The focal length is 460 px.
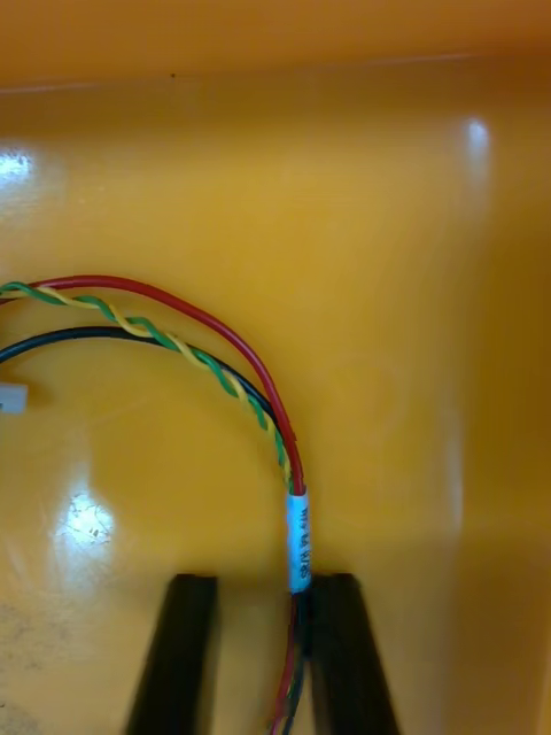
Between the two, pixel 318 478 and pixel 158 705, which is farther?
pixel 318 478

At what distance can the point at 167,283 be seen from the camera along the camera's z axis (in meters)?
0.077

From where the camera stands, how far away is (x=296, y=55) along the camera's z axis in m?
0.066

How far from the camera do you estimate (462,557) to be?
0.098m

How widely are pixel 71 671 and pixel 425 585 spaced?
3.33 inches

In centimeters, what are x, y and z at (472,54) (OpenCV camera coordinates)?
(3.1, -4.7, 6.8)

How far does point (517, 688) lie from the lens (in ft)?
0.366

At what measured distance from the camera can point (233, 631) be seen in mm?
103

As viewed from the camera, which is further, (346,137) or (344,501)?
(344,501)

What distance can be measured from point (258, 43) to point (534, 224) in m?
0.053

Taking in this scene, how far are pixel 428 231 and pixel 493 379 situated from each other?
0.031 meters

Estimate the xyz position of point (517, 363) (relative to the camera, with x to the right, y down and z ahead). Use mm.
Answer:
(47, -1, 84)

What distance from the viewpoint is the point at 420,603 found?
10.2 cm

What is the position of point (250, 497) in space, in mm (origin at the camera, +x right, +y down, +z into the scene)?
(-3, 26, 91)

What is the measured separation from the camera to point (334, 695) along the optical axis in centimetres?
7.3

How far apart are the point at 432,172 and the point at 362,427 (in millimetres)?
46

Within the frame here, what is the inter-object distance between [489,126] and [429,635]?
0.350ft

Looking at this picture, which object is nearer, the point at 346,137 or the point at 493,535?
the point at 346,137

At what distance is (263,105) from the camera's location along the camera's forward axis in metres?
0.069

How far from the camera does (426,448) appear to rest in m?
0.089

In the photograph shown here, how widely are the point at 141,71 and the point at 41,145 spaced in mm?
19
